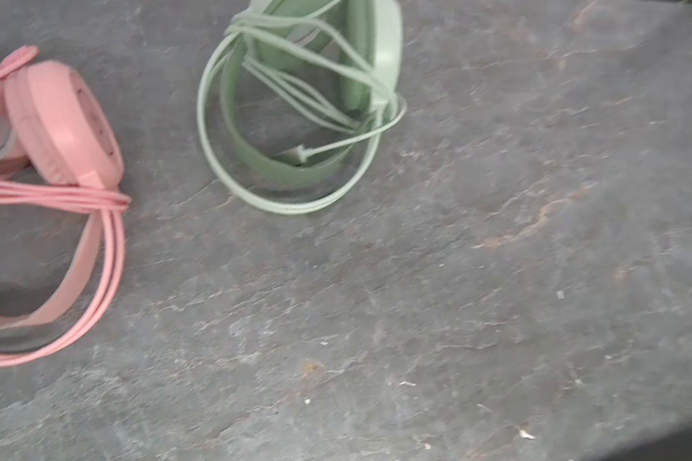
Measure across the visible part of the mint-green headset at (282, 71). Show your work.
Physical span ≈ 17.0 cm
Edge pixels: (226, 33), (380, 136)
Span in pixels = √((380 − 226)² + (136 − 33)²) = 185 px
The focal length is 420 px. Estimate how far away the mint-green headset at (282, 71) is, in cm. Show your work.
Depth = focal length × physical span / span in pixels = 420 × 17.0 / 185 = 38.6 cm
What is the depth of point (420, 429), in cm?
40.7
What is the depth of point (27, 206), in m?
0.378
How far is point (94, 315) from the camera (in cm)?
35.7
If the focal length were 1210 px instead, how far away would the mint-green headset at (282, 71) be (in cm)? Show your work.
Depth = focal length × physical span / span in pixels = 1210 × 17.0 / 185 = 111.2 cm
